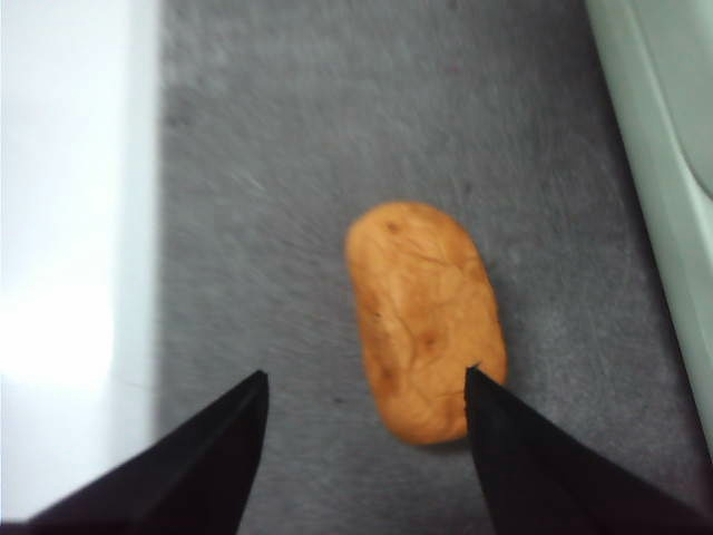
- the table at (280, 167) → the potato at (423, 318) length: 11cm
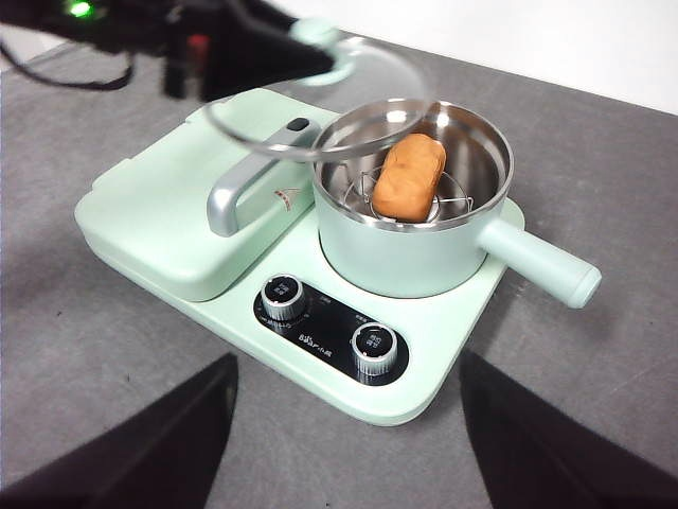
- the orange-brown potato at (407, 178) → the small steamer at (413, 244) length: 6cm
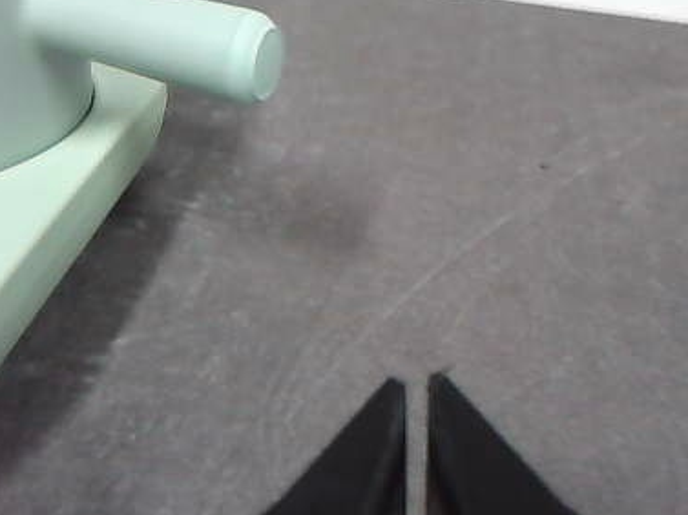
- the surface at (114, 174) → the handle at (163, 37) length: 8cm
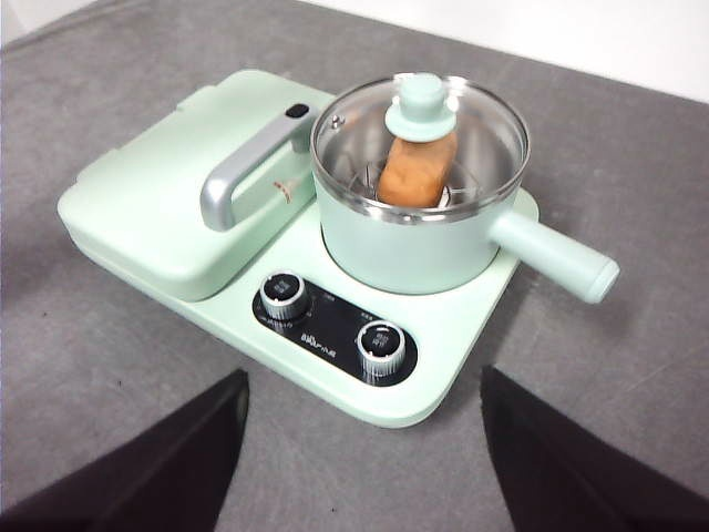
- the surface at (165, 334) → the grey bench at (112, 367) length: 5cm
